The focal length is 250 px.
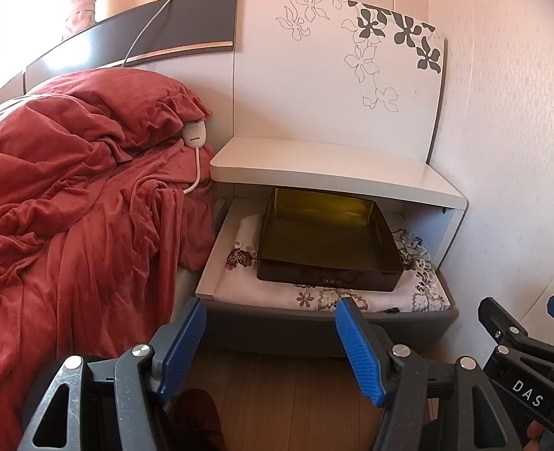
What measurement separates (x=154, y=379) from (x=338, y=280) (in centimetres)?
40.6

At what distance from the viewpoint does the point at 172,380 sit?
66 millimetres

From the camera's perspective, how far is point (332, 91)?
0.556m

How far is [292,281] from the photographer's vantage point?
17.55 inches

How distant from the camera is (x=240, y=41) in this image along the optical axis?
49.7 cm

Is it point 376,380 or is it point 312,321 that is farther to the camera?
point 312,321

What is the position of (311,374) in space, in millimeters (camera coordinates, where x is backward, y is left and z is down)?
(-556, -92, 387)

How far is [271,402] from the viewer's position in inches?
19.16

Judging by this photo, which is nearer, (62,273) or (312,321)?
(62,273)

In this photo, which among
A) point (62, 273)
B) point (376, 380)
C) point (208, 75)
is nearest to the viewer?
point (376, 380)

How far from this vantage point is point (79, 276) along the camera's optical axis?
0.212 meters

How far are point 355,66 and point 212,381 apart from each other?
34.55 inches

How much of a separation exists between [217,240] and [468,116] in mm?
683

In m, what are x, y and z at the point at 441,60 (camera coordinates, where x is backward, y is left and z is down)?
(-0.462, -0.466, -0.463)

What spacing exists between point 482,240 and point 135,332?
65.3cm

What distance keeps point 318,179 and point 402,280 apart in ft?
0.889

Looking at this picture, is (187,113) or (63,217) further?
(187,113)

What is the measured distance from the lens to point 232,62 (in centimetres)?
52.8

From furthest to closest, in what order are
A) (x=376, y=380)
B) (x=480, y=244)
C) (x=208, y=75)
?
(x=208, y=75), (x=480, y=244), (x=376, y=380)

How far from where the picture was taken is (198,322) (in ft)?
0.340

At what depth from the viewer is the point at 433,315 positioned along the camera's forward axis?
0.402m

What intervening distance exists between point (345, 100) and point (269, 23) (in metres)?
0.286

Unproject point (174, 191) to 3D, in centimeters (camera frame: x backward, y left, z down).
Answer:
(-37.3, 16.6, -5.5)
